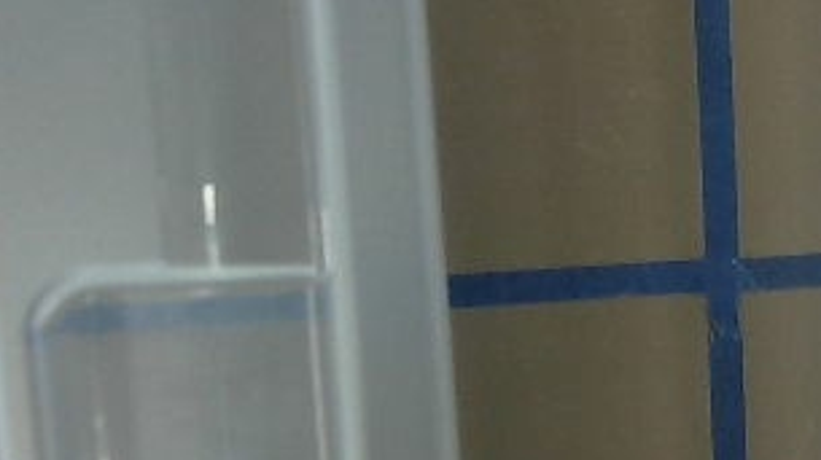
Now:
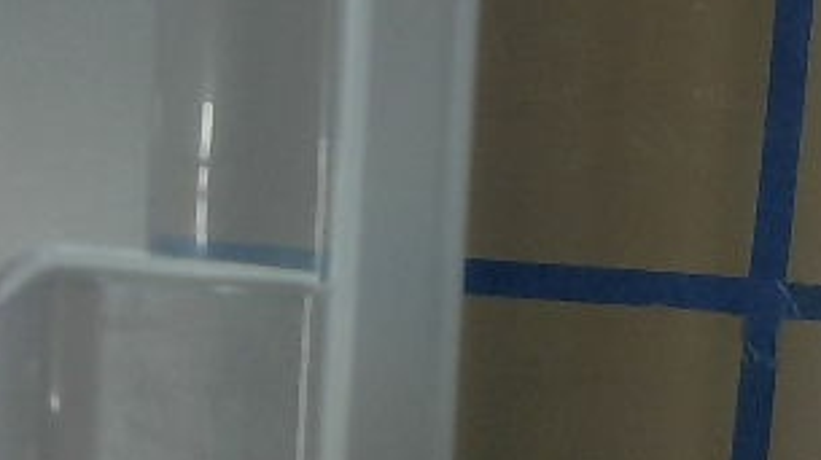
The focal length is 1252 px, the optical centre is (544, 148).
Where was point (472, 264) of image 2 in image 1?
[444, 281]
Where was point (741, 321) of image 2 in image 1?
[703, 300]
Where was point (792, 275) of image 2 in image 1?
[744, 251]
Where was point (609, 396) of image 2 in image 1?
[589, 388]
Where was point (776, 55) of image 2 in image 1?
[701, 48]
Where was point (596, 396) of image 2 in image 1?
[577, 390]
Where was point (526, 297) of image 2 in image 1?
[499, 304]
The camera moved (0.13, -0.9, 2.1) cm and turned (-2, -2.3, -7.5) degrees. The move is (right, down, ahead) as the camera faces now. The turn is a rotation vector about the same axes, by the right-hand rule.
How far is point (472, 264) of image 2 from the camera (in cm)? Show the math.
In image 1: (444, 281)
Lens distortion: small
Without the rotation = (444, 281) rotated by (2, 2.3, 7.5) degrees = (481, 226)
Disparity in y = 226 - 264 = -38 px
Pixels from centre = 226 - 148 = 78 px
Depth = (focal length * move down - pixels from centre * move ahead) / disparity = (1252 * (-0.9) - 78 * 2.1) / (-38) = (-1126.8 - 163.8) / (-38) = -1290.6 / (-38) = 34.0 cm
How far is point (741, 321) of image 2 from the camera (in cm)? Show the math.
In image 1: (703, 300)
Lens distortion: small
Without the rotation = (703, 300) rotated by (2, 2.3, 7.5) degrees = (735, 279)
Disparity in y = 279 - 321 = -42 px
Pixels from centre = 279 - 148 = 131 px
Depth = (focal length * move down - pixels from centre * move ahead) / disparity = (1252 * (-0.9) - 131 * 2.1) / (-42) = (-1126.8 - 275.1) / (-42) = -1401.9 / (-42) = 33.4 cm
